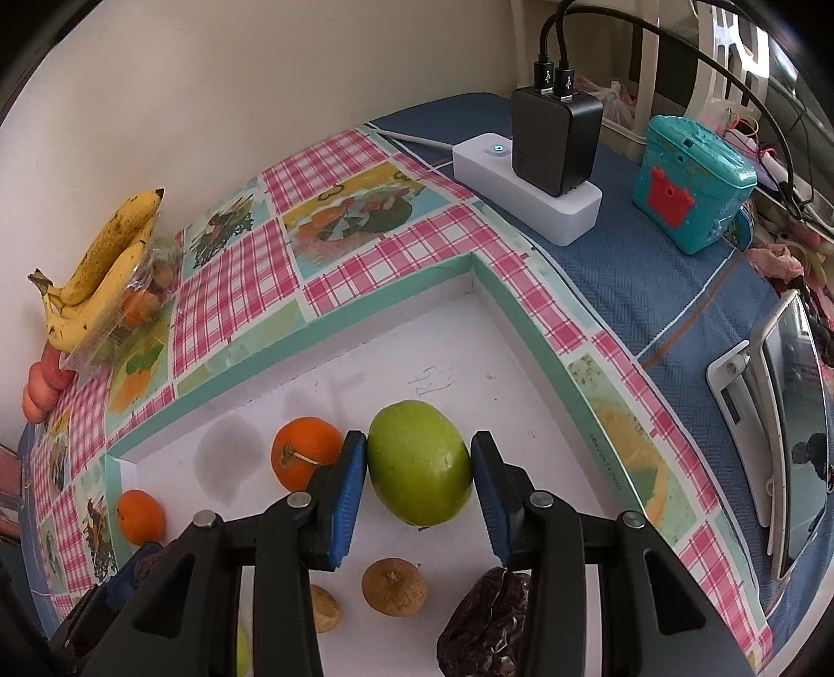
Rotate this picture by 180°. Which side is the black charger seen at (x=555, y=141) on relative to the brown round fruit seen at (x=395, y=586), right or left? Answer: left
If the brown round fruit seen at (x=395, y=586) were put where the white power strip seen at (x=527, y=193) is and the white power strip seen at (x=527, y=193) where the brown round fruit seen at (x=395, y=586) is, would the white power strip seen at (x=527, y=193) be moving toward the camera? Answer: yes
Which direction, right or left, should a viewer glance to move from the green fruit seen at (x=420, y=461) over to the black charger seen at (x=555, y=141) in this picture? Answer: right
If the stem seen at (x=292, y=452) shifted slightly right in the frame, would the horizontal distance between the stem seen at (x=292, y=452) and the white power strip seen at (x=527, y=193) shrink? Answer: yes
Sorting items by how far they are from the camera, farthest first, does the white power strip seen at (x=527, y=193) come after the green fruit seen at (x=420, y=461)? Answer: no
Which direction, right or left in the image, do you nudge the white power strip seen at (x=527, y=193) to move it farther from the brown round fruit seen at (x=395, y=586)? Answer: right
